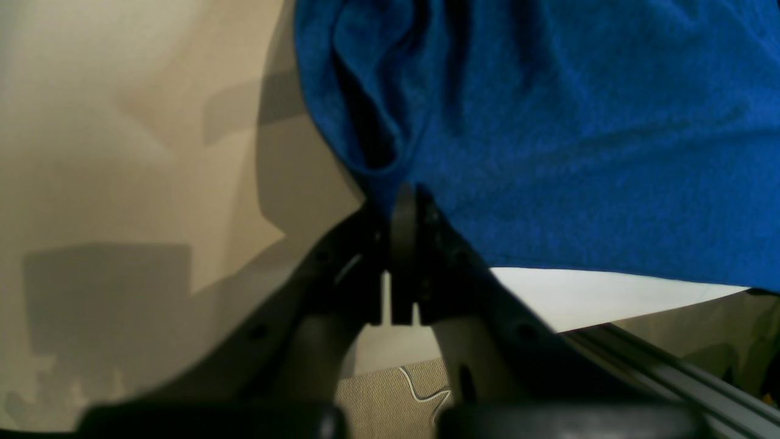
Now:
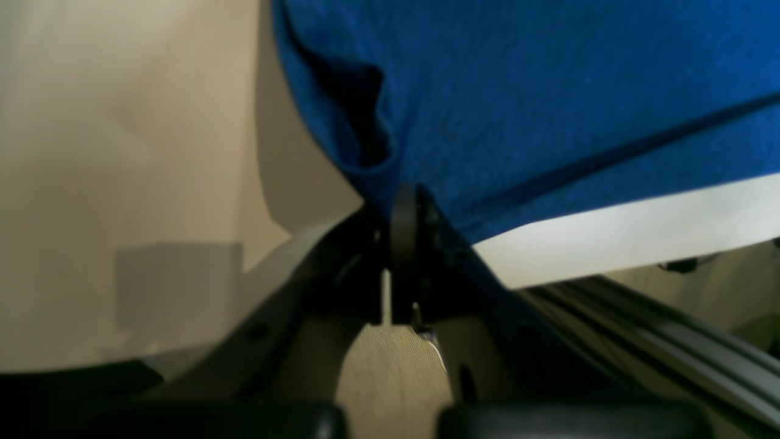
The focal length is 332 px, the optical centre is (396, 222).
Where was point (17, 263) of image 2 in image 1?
out of view
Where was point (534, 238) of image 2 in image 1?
[557, 284]
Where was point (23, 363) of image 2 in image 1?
out of view
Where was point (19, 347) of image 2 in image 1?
out of view
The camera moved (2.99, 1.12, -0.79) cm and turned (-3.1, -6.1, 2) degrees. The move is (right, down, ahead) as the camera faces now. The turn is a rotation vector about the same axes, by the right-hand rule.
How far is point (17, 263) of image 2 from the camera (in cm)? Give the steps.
Same point in image 1: out of view, so can't triangulate
Depth by eye ~ 12.5 cm
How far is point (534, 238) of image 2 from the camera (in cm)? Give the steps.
Same point in image 1: (557, 284)
Lens distortion: small
Without the rotation = (557, 284) rotated by (3.1, 6.1, -2) degrees = (604, 262)
Disparity in x = 604 - 534 = 70 px
Pixels from centre = 604 - 396 = 208 px
Depth = (focal length * move right - pixels from centre * move ahead) / disparity = (332 * 2.99 - 208 * (-0.79)) / 70 = (992.68 - (-164.32)) / 70 = 1157 / 70 = 16.5 cm
